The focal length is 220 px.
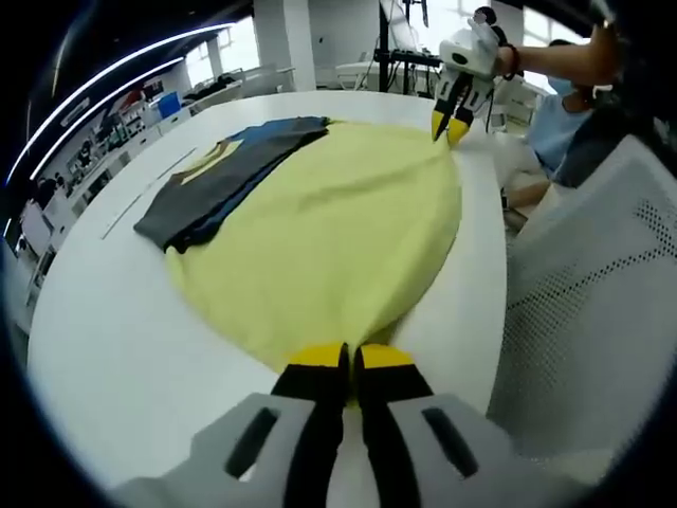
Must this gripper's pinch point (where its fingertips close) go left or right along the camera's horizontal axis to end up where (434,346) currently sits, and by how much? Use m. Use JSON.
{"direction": "right", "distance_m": 0.052}

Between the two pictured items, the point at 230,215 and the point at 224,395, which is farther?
the point at 230,215

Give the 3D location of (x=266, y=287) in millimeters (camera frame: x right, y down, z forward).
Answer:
(-57, 27, 146)

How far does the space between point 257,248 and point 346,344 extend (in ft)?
0.348

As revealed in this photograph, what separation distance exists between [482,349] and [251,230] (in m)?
0.200

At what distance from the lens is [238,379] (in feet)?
0.346

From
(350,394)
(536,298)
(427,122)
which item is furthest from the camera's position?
(427,122)

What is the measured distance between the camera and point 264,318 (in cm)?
13.1

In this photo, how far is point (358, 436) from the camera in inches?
3.31

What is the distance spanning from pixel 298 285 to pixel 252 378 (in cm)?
6.9

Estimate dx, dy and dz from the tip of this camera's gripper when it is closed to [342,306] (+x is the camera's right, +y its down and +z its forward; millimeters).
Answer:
(-1, -16, 8)

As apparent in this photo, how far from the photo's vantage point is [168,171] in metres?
0.322

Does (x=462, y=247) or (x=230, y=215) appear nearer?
(x=462, y=247)

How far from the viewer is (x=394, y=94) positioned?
0.511 meters

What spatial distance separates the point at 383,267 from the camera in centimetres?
14.6

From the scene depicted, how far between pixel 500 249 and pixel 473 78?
0.809ft

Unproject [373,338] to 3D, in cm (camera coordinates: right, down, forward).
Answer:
(1.4, 5.0, 11.7)

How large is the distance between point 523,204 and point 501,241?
0.761 metres

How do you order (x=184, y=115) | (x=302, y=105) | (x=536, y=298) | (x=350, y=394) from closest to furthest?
(x=350, y=394)
(x=536, y=298)
(x=302, y=105)
(x=184, y=115)

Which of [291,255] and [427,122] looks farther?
[427,122]

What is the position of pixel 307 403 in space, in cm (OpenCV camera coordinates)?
(-1.4, 5.2, 6.1)

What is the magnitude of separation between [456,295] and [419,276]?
0.029 metres

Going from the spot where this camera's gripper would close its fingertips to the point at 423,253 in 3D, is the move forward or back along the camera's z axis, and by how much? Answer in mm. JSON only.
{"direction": "forward", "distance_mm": 25}

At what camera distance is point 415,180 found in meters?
0.215

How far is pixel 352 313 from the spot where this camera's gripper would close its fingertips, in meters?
0.014

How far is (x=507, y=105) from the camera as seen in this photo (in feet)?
3.583

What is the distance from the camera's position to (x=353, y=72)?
5.445 feet
